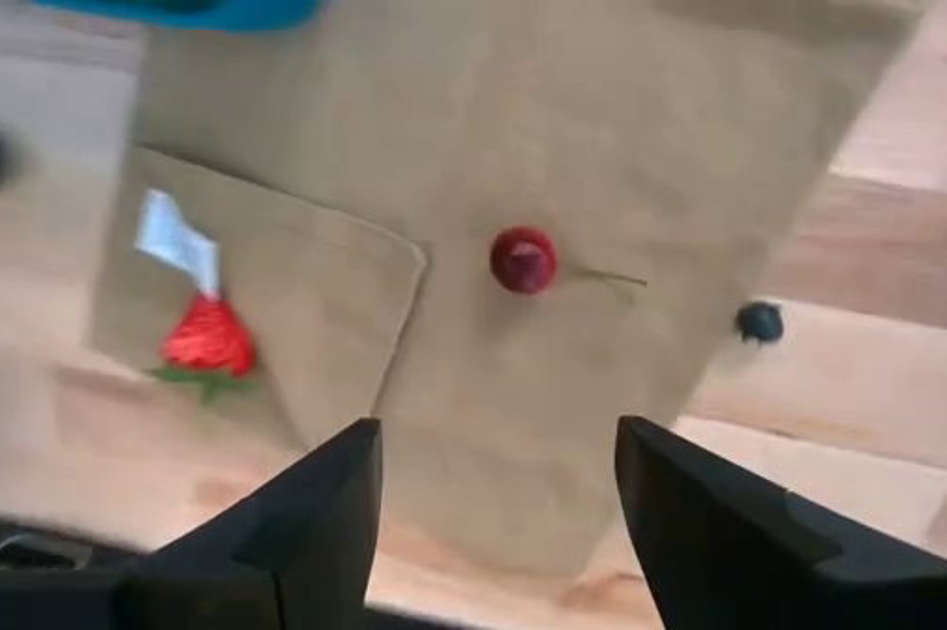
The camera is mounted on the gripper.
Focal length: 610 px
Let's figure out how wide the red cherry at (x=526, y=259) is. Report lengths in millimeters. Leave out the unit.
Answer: 23
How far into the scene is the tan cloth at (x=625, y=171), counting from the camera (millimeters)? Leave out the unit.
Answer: 208
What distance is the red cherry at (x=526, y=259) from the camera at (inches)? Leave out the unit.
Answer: 8.2
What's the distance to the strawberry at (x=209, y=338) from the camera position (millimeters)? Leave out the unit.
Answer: 226
